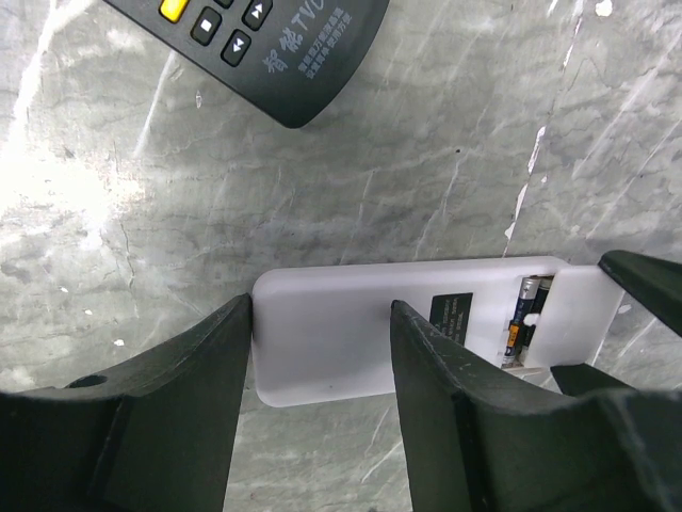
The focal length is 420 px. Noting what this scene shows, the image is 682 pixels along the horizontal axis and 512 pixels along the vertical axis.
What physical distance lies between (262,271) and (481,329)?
8.9cm

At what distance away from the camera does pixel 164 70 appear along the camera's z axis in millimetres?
119

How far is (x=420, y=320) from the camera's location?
0.396 ft

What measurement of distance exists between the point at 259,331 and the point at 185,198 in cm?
5.1

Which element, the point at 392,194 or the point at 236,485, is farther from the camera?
the point at 236,485

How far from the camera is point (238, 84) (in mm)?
104

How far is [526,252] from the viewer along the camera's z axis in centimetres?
18.1

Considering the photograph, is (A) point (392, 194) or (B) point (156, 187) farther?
(A) point (392, 194)

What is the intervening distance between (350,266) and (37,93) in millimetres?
109

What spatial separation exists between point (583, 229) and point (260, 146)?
14.4cm

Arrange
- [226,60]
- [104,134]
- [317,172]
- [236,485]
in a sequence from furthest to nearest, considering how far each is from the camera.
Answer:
[236,485], [317,172], [104,134], [226,60]

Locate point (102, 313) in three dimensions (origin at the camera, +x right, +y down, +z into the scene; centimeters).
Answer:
(-8.2, 1.9, 14.3)

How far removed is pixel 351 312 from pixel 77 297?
0.305 ft

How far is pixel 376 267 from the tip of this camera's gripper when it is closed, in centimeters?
2.5

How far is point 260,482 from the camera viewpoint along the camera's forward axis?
7.72 inches

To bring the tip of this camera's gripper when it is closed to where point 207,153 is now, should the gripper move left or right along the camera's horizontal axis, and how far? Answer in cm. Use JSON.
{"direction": "left", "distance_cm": 3.6}

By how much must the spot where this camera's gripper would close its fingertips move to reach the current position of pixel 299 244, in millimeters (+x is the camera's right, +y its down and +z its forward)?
(-8, -23, 3)

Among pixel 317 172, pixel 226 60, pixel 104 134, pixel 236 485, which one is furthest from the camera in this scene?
pixel 236 485

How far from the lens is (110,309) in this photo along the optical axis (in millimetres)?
144

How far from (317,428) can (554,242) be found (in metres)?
0.14

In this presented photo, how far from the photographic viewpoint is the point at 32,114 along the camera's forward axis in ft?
0.38

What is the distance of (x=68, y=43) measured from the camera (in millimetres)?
111

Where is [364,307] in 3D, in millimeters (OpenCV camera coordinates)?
(9, 18, 149)

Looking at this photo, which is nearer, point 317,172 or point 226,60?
point 226,60

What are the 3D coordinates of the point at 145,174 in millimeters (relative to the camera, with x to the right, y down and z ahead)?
(-60, -26, 129)

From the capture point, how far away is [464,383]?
7.7 cm

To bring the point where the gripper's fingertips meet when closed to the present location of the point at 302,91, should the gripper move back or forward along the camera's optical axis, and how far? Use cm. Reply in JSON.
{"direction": "back", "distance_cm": 4.2}
